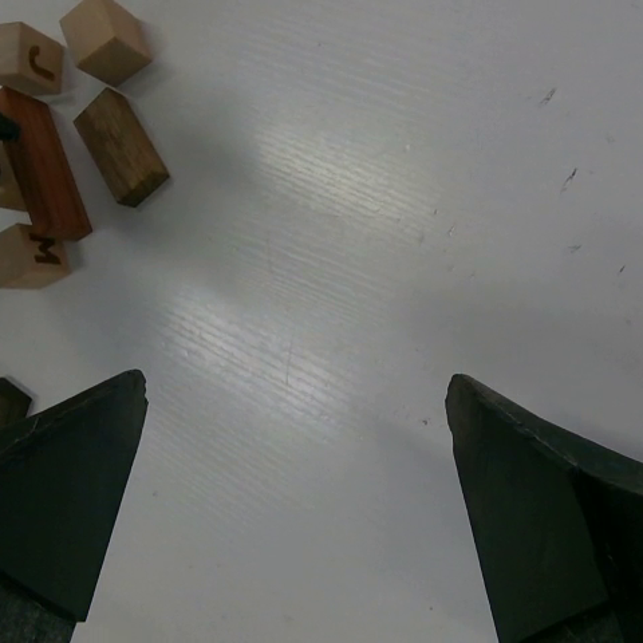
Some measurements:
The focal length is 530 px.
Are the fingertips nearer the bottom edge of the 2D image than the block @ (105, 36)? yes
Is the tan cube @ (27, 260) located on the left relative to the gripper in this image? yes
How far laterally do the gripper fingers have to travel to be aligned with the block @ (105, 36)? 10.2 cm to the left
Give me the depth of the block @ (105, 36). 26.3 cm
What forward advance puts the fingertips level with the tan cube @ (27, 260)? 12.9 cm
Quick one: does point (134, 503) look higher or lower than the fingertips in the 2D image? lower
